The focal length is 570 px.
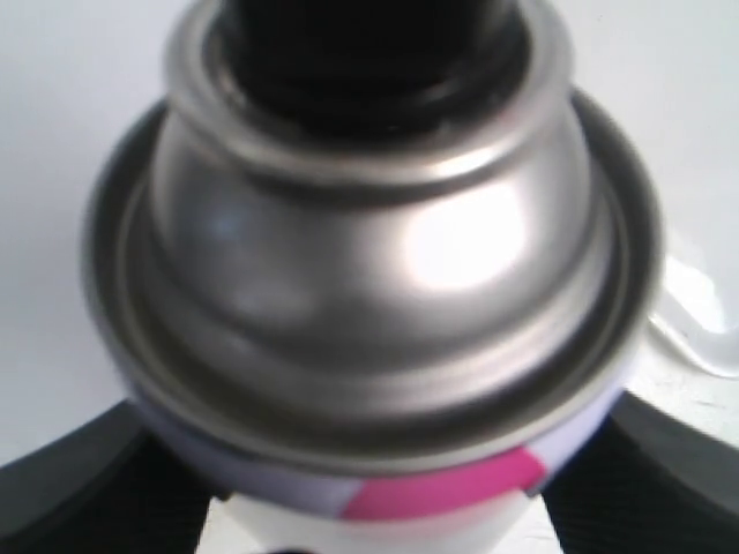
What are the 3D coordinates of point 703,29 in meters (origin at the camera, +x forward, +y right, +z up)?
(0.274, 0.160, 0.107)

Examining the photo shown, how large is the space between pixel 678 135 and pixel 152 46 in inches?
9.35

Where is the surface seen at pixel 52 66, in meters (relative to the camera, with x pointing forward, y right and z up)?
(0.238, -0.131, 0.078)

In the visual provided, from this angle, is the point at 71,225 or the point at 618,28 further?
the point at 618,28

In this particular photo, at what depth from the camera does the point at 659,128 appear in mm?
264

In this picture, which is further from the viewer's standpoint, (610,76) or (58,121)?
(610,76)

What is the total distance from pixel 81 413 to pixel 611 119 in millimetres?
257

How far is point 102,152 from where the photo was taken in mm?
236

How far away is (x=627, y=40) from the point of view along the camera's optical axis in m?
0.27

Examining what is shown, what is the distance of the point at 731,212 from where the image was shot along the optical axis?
0.861 ft

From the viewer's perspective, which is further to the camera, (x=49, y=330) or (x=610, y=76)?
(x=610, y=76)

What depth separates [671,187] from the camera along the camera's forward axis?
0.26 m

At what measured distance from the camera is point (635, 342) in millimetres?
249

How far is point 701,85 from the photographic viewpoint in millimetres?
269

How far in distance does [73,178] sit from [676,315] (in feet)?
0.86

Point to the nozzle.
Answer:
[370, 46]

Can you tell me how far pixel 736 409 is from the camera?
25.0 centimetres

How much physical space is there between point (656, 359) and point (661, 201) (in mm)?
71
